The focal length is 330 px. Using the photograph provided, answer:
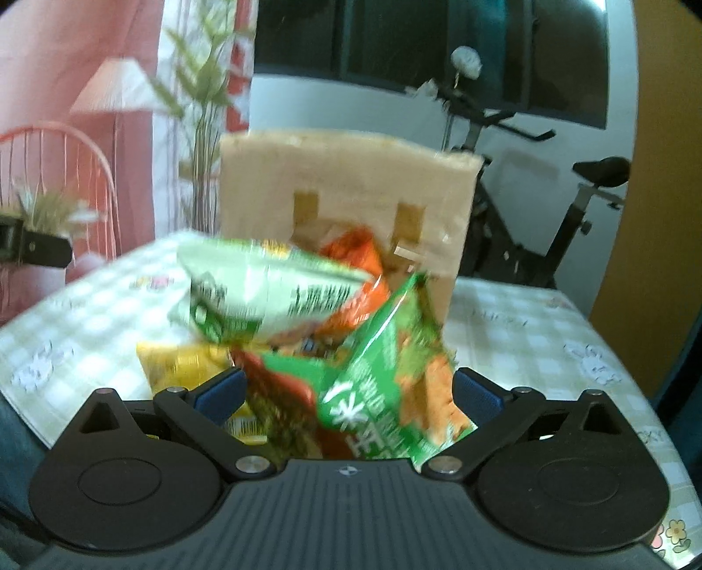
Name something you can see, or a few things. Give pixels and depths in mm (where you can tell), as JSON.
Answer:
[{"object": "box", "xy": [346, 193], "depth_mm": 319}, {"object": "wooden panel", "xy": [648, 219]}]

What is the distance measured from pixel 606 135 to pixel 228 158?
135.5 centimetres

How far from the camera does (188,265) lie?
0.193m

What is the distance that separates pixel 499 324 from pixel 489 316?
25 millimetres

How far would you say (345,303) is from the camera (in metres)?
0.272

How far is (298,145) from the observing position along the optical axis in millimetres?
309

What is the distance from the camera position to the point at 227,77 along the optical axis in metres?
0.719

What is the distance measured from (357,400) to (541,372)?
303mm

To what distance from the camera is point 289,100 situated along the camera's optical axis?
114.8cm

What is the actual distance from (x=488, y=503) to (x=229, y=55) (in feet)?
3.312

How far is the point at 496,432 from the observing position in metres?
0.066

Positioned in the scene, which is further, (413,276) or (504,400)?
(413,276)

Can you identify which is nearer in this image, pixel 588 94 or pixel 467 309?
pixel 467 309

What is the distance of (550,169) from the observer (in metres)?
1.154

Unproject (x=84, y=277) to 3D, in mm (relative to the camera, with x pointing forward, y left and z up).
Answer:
(456, 485, 26)

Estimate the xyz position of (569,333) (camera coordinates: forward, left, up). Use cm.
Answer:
(41.6, -33.5, -6.4)

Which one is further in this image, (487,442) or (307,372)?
(307,372)

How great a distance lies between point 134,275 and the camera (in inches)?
18.99
